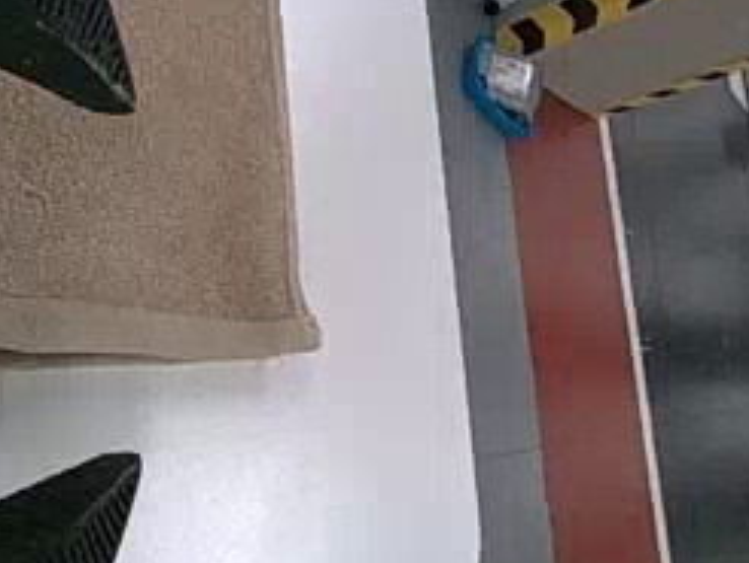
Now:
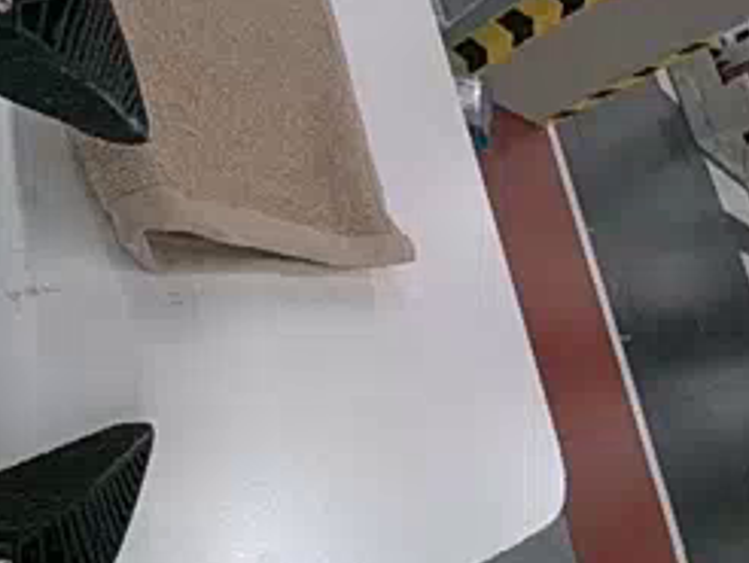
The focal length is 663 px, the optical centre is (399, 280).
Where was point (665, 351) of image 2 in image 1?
[686, 365]
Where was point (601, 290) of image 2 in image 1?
[629, 295]
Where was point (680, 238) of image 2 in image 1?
[724, 251]
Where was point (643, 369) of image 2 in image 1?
[660, 381]
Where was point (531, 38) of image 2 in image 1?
[593, 26]
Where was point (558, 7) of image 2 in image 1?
out of view
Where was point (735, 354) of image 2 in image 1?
out of view
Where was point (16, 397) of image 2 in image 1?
out of view
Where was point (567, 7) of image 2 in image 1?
out of view
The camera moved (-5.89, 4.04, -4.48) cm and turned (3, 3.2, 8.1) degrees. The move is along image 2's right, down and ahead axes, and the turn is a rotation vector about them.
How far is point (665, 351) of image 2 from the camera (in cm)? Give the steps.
In image 1: (686, 365)
Lens distortion: small
With the camera's turn undone = (686, 365) rotated by (-3, -3.2, -8.1) degrees = (656, 360)
Parallax in x = 656 - 665 = -9 px, too small to triangulate
Depth ≈ 334.9 cm
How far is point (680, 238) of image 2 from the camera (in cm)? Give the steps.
In image 1: (724, 251)
Lens distortion: small
With the camera's turn undone = (724, 251) rotated by (-3, -3.2, -8.1) degrees = (674, 244)
Parallax in x = 674 - 680 = -6 px, too small to triangulate
Depth ≈ 434.0 cm
